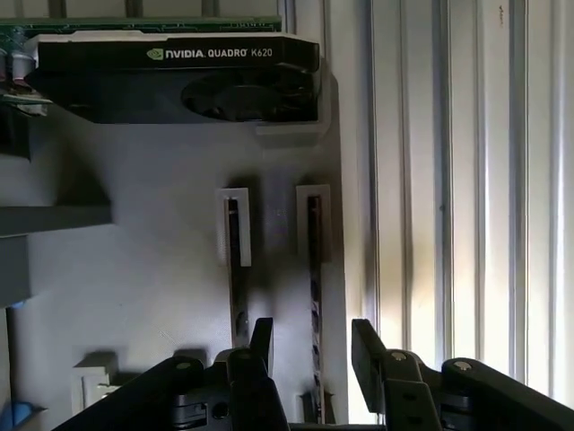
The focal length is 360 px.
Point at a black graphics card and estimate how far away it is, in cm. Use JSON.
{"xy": [179, 77], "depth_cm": 10.9}
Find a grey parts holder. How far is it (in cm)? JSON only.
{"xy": [152, 296], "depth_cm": 18.0}
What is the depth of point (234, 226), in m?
0.156
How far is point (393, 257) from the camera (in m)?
0.185
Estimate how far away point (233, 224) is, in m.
0.156
